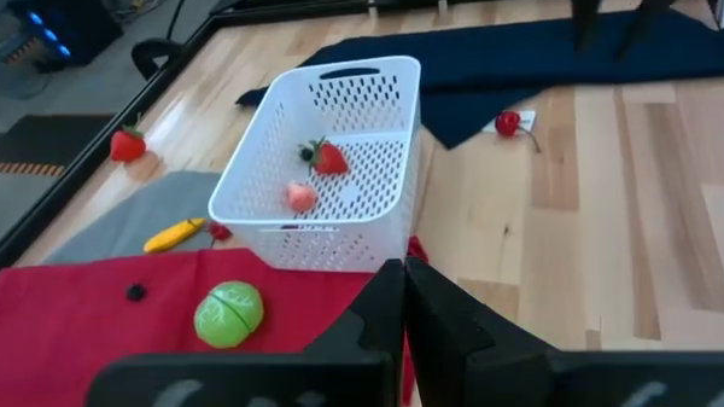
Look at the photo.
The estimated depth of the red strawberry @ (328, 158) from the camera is 39.2 cm.
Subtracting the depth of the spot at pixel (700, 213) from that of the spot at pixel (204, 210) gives 12.7 cm.
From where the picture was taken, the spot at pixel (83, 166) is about 50.9 cm away.
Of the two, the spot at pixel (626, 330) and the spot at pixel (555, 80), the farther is the spot at pixel (555, 80).
